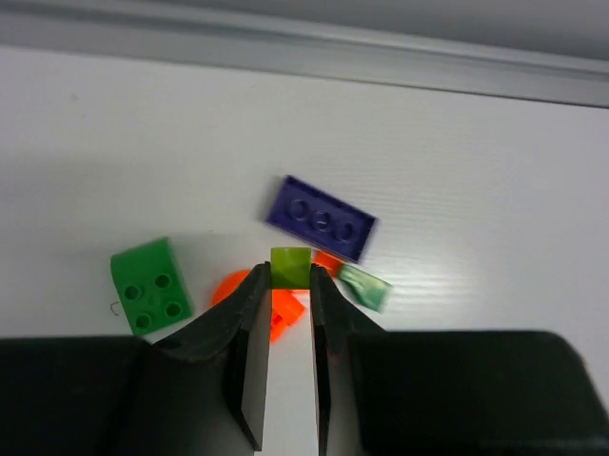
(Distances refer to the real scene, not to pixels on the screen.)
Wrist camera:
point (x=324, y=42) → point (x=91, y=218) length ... 0.19 m
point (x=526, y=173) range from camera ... 0.28 m
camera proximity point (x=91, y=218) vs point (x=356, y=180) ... Point (x=91, y=218)
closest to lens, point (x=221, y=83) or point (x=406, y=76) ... Point (x=221, y=83)
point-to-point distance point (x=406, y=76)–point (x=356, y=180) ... 0.09 m
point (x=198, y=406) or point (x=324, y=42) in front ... Point (x=198, y=406)
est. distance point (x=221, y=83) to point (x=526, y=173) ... 0.23 m
